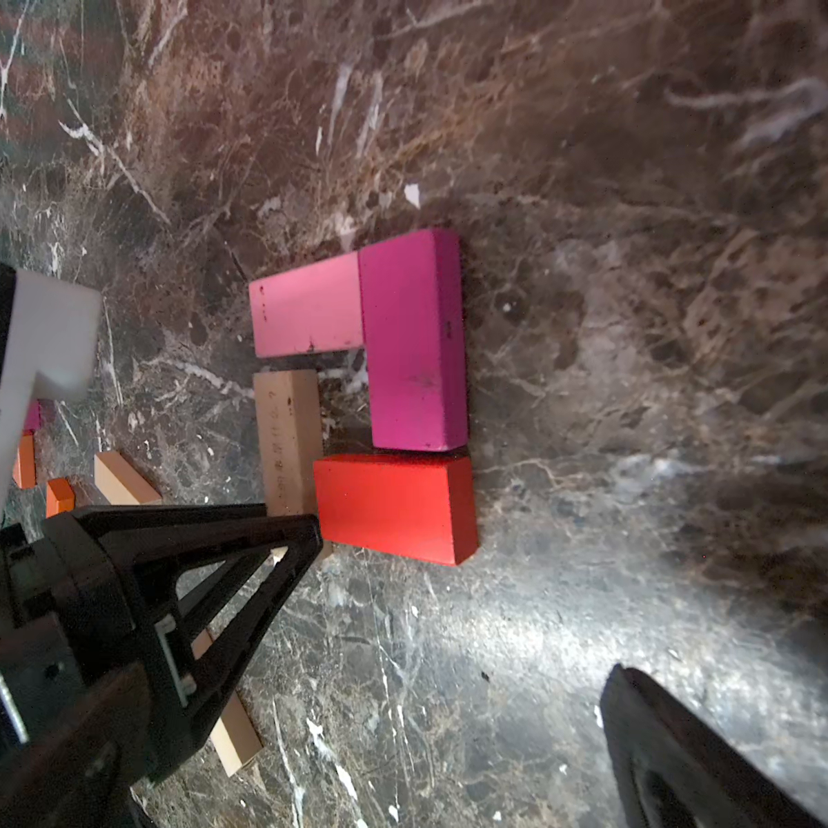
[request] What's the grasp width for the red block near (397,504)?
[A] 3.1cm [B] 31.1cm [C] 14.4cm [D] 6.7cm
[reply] [A]
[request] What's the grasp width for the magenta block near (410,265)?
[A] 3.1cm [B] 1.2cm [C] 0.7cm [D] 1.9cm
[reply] [A]
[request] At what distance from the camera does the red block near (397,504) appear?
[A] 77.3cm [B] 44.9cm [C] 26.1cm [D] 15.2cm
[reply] [D]
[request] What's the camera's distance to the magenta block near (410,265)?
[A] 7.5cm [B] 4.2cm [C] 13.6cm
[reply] [C]
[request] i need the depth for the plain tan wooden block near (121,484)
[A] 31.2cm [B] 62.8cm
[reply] [A]
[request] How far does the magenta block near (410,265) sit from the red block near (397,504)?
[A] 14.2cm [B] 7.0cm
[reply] [B]
